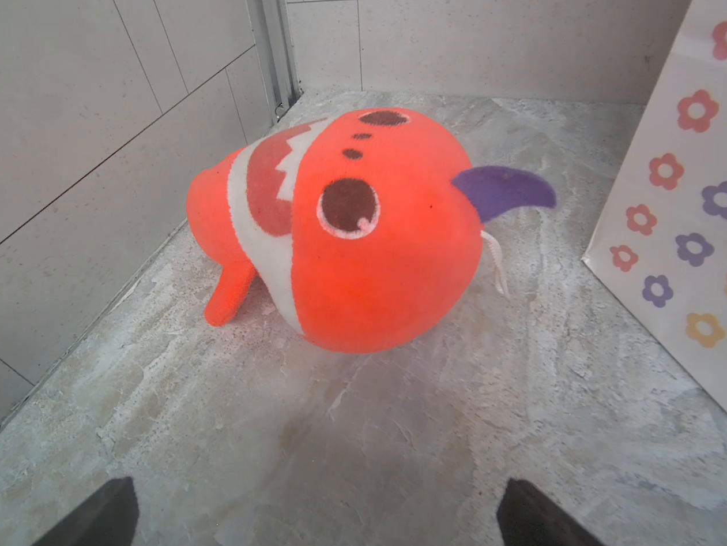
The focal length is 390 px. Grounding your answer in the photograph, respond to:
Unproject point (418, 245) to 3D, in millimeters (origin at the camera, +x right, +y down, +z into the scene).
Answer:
(20, -10, 152)

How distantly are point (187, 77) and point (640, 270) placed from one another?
1.110ft

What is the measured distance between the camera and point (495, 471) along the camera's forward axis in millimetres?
172

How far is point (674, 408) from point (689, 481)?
0.03 metres

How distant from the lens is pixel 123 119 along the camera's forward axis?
26.3 cm

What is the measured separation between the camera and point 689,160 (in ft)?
0.60

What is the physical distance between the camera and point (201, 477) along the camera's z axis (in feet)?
0.57

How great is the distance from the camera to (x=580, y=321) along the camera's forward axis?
0.726ft

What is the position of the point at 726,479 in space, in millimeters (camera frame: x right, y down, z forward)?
(141, 76, 170)

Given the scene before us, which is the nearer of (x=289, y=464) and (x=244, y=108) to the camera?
(x=289, y=464)

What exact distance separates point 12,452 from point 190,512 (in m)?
0.12

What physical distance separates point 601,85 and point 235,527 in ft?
1.47

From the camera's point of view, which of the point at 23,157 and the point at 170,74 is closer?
the point at 23,157

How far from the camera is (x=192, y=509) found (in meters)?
0.16

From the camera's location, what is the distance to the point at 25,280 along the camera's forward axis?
0.716 feet

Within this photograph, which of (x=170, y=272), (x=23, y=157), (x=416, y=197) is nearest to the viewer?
(x=416, y=197)

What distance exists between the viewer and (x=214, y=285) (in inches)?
10.13

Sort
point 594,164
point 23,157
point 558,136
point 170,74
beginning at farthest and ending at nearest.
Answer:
point 558,136 → point 594,164 → point 170,74 → point 23,157

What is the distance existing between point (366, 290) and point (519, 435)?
98mm

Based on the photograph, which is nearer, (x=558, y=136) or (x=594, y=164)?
(x=594, y=164)

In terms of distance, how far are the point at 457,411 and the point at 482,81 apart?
0.35 meters

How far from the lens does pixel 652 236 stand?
204mm

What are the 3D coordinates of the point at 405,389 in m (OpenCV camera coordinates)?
(0.019, 0.055, 0.198)
